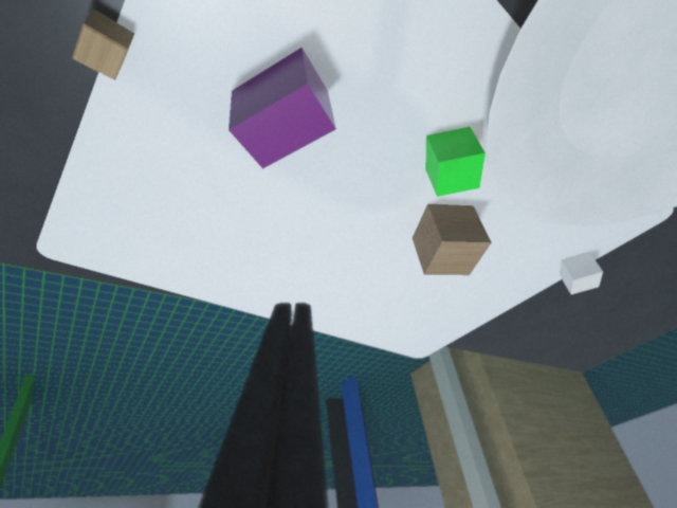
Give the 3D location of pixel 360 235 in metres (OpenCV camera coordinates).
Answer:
(0.019, -0.016, 0.355)

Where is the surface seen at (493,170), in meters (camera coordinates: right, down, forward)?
(0.108, -0.058, 0.283)

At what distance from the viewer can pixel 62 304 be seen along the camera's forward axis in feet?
4.748

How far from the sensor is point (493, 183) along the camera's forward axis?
0.327 meters

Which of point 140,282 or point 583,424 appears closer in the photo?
point 140,282

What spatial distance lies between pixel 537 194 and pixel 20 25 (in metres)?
0.341

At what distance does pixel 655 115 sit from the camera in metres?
0.291

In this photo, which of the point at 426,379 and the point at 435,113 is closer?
the point at 435,113

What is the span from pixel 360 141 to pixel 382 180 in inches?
1.63

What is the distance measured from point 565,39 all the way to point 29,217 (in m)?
0.374

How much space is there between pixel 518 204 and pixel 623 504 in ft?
7.362

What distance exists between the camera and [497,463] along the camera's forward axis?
5.708ft

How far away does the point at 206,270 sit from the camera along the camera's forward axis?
1.196 feet

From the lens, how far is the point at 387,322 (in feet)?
1.574

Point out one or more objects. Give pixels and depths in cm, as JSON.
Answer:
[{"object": "cube", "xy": [103, 44], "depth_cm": 19.5}, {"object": "block", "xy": [280, 110], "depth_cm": 21.0}]

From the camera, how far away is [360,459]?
6.558 feet

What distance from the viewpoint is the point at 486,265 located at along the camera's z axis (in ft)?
1.361

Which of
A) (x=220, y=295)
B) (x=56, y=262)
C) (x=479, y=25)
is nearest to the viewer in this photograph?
(x=479, y=25)
